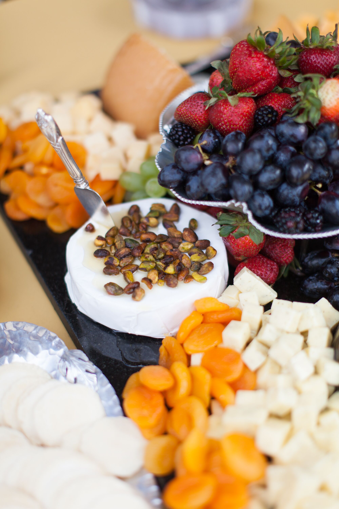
Give the depth of the cheese cube at (244, 418) relative to the camera.
[1] 39.9 centimeters
[2] 23.6 centimeters
[1] 39.9 centimeters
So how far away from us is the brie cheese wheel in this picture?
[1] 46.8 centimeters
[2] 73.0 centimeters
[1] 46.8 centimeters
What's the camera's distance to the silver cheese knife?
[1] 30.4 centimeters
[2] 48.8 centimeters
[2] 48.8 centimeters
distance camera the red strawberry at (240, 235)
[1] 46.1 centimeters
[2] 66.8 centimeters
[1] 46.1 centimeters
What's the distance to the spot at pixel (134, 277) from the camera position?
[1] 34.4 centimeters
[2] 48.3 centimeters
[2] 48.3 centimeters
